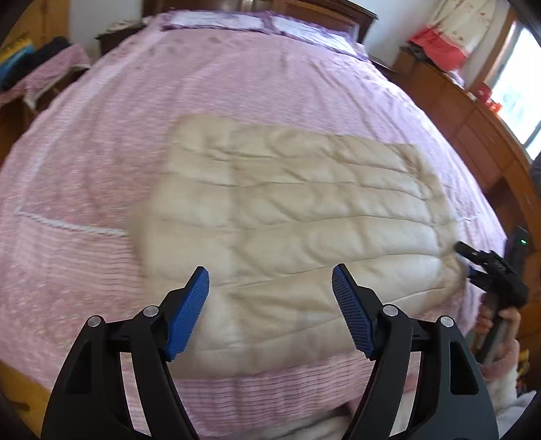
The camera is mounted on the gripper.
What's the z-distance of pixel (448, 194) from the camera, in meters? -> Roughly 0.430 meters.
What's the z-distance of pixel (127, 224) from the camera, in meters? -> Roughly 0.215 meters.
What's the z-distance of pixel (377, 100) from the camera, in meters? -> Roughly 0.652 meters.
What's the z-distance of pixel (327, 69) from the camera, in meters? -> Roughly 0.706 meters.
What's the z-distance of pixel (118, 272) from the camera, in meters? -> Roughly 0.183 meters.
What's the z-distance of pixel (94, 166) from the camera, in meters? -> Roughly 0.241 meters.
